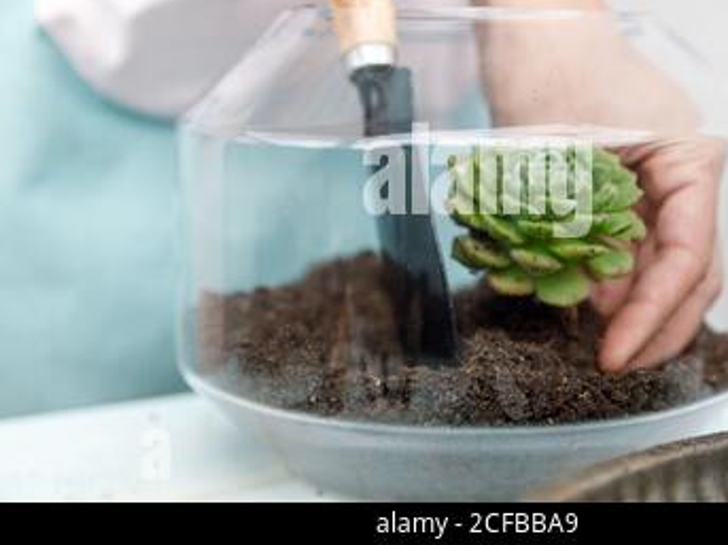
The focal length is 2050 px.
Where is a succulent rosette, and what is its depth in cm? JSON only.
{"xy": [544, 219], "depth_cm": 75.3}
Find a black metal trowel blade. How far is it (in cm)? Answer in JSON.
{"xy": [410, 225], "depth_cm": 76.6}
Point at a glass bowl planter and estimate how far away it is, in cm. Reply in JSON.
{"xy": [514, 353], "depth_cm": 75.9}
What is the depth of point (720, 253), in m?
0.836
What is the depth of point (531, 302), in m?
0.766
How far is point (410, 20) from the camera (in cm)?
83.2
